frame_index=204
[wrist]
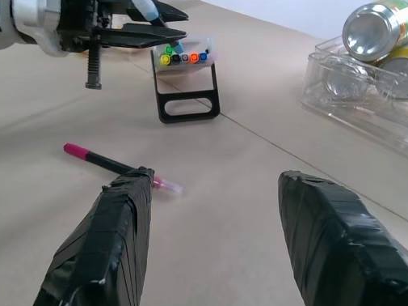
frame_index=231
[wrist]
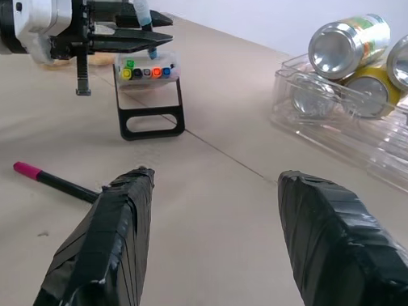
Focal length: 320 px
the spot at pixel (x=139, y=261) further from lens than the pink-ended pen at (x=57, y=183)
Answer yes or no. No
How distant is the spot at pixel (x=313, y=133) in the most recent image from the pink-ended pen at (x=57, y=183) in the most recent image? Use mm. Just about 291 millimetres.
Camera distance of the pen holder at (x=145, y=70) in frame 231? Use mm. Close to 333 millimetres.
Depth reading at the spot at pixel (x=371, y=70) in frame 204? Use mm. About 357 millimetres.
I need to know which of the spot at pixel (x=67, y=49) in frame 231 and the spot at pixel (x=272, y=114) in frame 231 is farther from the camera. It would be the spot at pixel (x=272, y=114) in frame 231.
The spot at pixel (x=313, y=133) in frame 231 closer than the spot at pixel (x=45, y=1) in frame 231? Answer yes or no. No
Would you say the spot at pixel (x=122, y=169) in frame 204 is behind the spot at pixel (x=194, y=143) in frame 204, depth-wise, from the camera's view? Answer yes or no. No
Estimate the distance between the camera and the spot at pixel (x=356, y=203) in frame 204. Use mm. The camera is 73 millimetres from the spot at pixel (x=356, y=203) in frame 204.
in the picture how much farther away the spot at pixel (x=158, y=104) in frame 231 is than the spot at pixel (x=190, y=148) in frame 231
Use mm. About 65 millimetres.
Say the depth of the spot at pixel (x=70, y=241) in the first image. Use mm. Its depth is about 63 millimetres.
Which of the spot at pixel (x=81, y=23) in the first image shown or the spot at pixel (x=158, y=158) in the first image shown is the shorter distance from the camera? The spot at pixel (x=81, y=23) in the first image shown is the nearer one.
